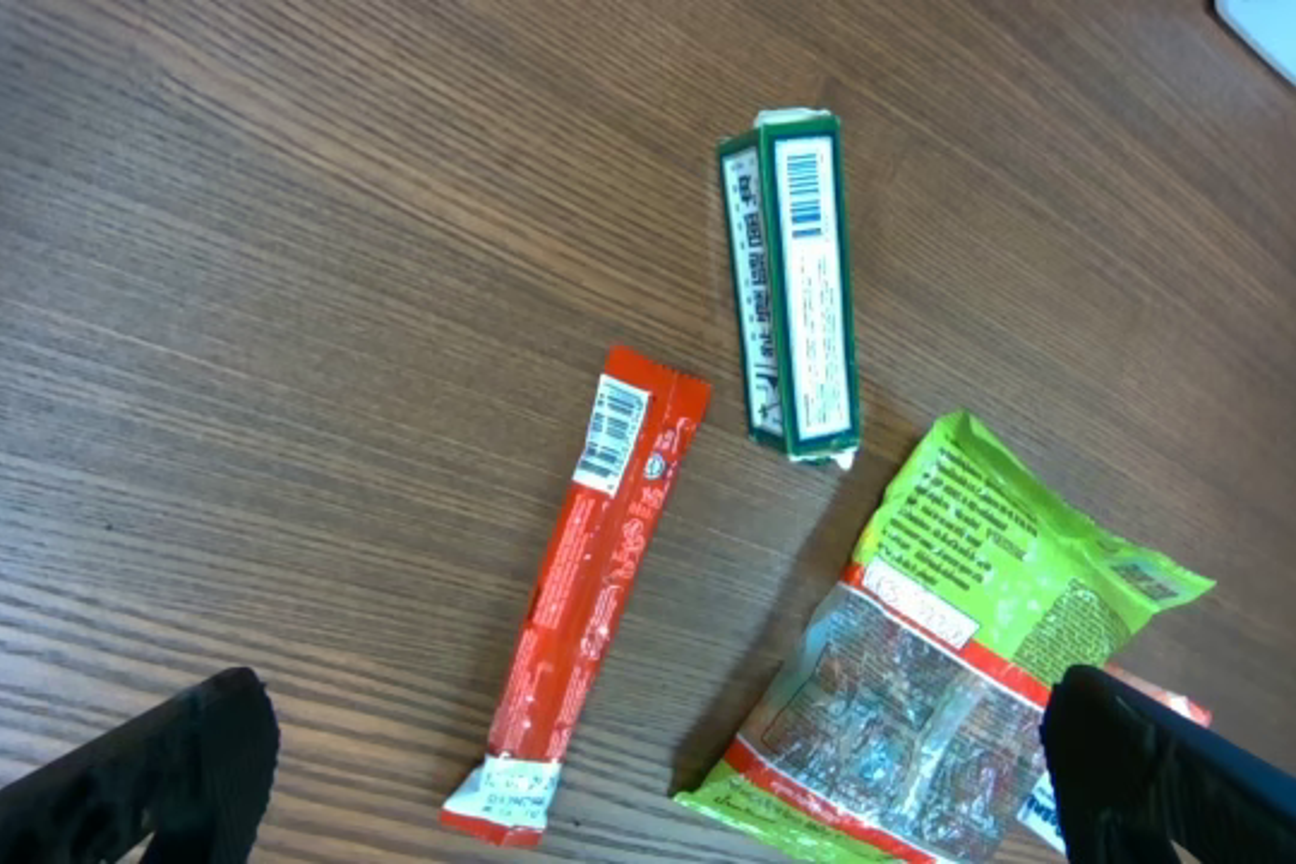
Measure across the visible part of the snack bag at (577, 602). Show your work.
Physical span ≈ 2.7 cm
Edge pixels: (537, 587), (618, 617)
Apparent span = √((618 - 537)² + (617 - 587)²) = 86 px
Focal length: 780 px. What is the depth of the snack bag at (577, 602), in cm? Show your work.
Distance from the camera = focal length × physical span / apparent span = 780 × 2.7 / 86 = 24.5 cm
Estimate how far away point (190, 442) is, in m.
0.198
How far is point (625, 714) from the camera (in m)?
0.256
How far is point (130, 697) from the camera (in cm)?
20.2
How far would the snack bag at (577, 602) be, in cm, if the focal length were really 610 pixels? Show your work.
Distance from the camera = focal length × physical span / apparent span = 610 × 2.7 / 86 = 19.2 cm
